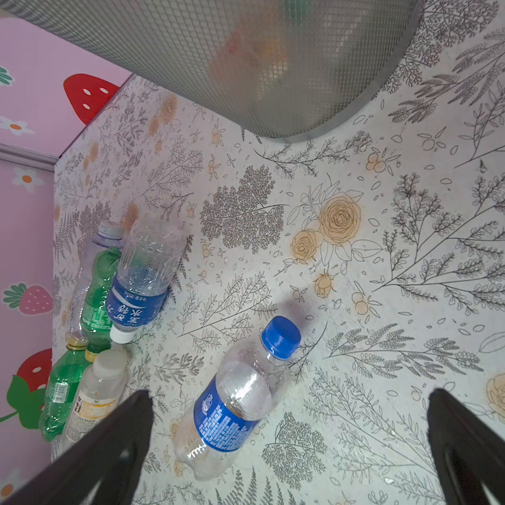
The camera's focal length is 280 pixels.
The blue-capped bottle @ (243,393) is the destination. Which way should the green bottle @ (97,323) be pushed: left or right?
=> right
Camera-relative depth: does the green bottle @ (97,323) move closer or farther to get to the blue-capped bottle @ (243,393)?
=> closer
